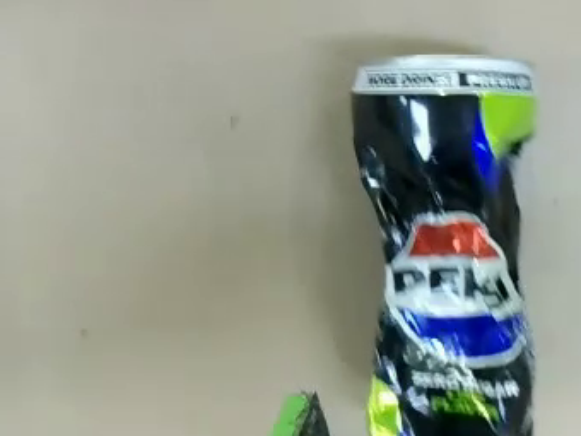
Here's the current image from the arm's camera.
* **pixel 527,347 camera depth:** 7.2 in
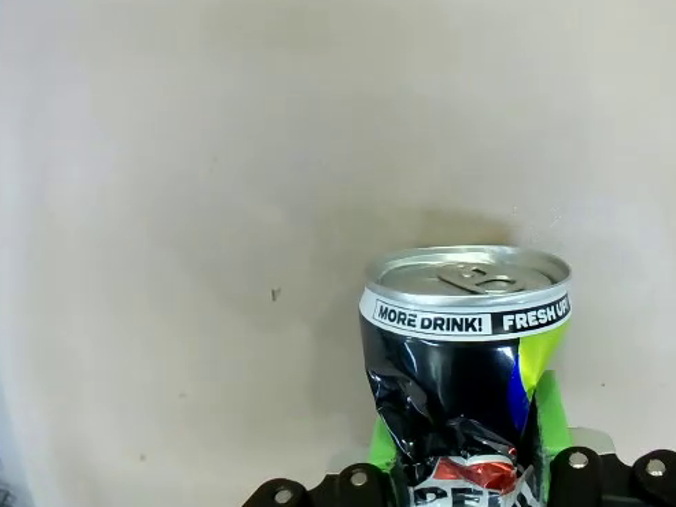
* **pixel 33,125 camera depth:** 6.3 in
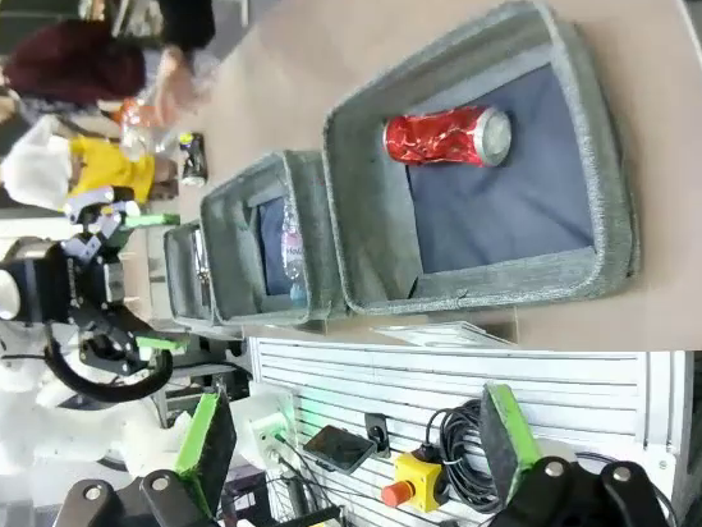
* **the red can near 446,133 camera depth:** 16.1 in
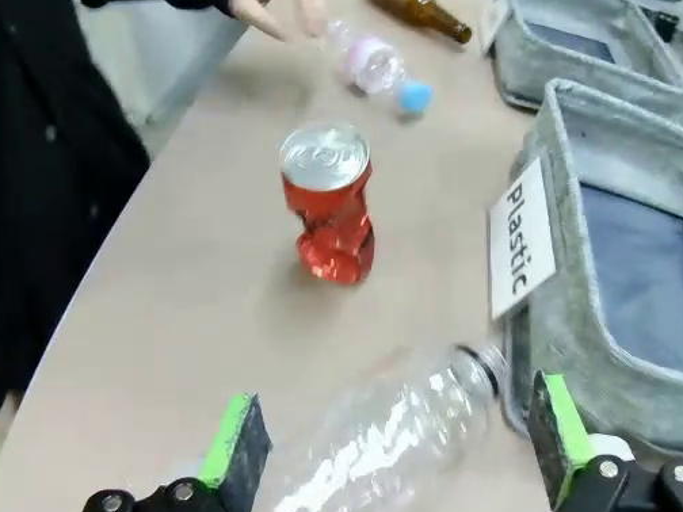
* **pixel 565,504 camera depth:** 3.1 in
